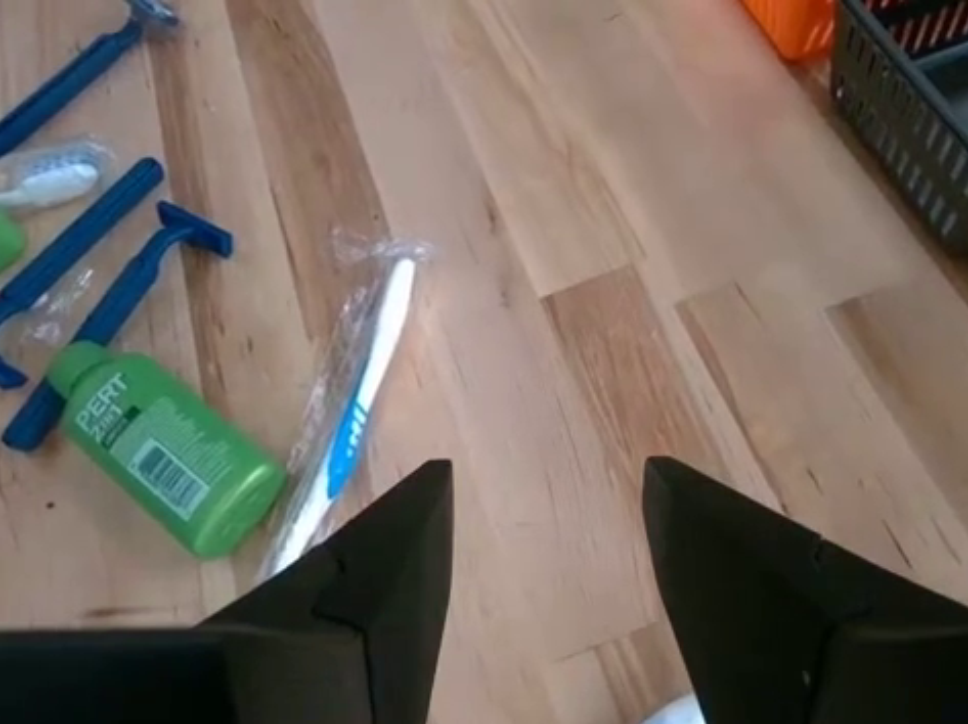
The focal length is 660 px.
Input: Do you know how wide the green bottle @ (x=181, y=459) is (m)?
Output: roughly 0.037 m
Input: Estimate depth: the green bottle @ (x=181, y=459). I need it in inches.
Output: Somewhere near 8.5 in.
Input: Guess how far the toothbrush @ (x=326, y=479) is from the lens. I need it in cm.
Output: Its depth is about 22.1 cm.
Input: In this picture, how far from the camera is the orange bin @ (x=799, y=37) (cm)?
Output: Approximately 26.3 cm.
